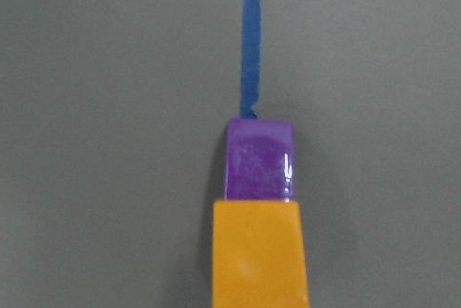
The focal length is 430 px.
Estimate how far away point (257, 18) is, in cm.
23.3
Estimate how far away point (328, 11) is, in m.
0.233
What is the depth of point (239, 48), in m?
0.231
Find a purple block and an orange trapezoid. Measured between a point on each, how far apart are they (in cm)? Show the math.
Purple block: pixel (257, 158), depth ≈ 19.6 cm
Orange trapezoid: pixel (260, 259), depth ≈ 14.8 cm
Offset in the image plane ≈ 2.8 cm
Depth offset = 19.6 - 14.8 = 4.8 cm
Straight-line distance = √(offset in the image plane² + depth offset²) = √(2.8² + 4.8²) = 5.6 cm
